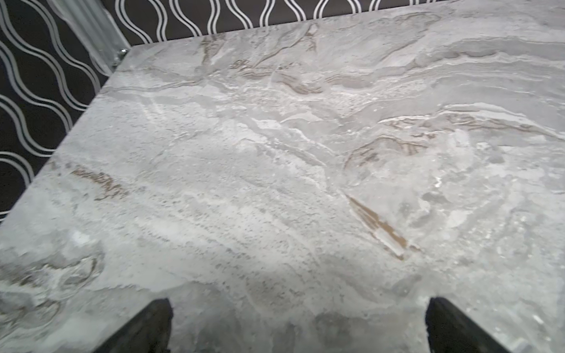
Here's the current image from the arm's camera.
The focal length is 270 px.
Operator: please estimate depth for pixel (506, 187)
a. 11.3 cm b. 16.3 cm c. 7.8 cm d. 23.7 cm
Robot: b
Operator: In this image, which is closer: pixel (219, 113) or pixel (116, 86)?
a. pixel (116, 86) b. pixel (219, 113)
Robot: b
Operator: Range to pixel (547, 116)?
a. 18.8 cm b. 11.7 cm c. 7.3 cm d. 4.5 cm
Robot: a
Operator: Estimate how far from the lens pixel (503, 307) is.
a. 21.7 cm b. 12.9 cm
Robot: b
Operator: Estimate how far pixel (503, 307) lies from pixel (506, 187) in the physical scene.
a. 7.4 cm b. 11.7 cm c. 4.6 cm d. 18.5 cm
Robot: a
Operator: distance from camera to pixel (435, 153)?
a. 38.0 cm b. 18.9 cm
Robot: b
